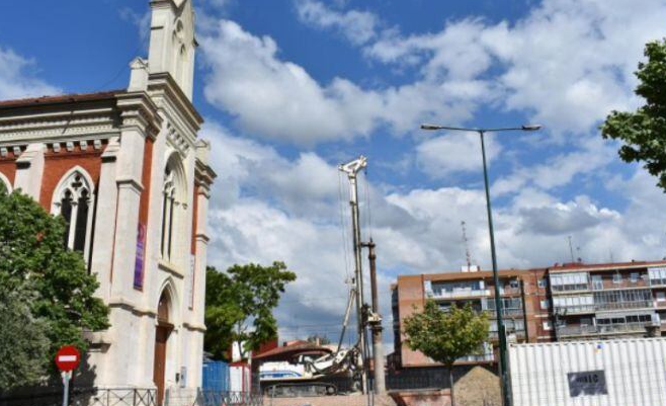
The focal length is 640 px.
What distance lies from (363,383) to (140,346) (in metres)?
28.6

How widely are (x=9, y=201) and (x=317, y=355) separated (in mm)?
36921

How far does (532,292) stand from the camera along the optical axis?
70.3 m

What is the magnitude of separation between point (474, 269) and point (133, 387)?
192 ft

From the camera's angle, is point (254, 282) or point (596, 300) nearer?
point (254, 282)

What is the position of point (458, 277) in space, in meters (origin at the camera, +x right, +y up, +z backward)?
(14.20, -8.51, -72.14)

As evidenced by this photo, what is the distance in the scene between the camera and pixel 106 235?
24.1 metres

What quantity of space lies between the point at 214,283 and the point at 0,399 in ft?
97.7

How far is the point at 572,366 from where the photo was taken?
23461 millimetres

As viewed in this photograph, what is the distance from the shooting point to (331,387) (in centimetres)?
4950

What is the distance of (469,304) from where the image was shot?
24.3 meters

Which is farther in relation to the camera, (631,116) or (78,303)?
(78,303)

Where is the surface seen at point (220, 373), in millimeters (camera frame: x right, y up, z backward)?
(-6374, -9607, -35989)

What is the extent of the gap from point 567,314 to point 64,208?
57017mm

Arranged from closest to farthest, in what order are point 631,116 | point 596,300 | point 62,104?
point 631,116
point 62,104
point 596,300

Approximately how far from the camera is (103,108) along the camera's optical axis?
2593 cm

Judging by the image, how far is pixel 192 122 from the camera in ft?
105

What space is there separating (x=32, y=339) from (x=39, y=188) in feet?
32.0

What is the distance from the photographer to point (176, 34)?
31.3 m

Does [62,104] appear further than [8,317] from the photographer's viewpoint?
Yes

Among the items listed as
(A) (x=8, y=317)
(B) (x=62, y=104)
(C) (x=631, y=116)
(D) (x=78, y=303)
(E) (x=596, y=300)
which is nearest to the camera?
(C) (x=631, y=116)

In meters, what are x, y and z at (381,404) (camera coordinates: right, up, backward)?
(2.97, -12.43, -39.23)

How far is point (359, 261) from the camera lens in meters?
55.1
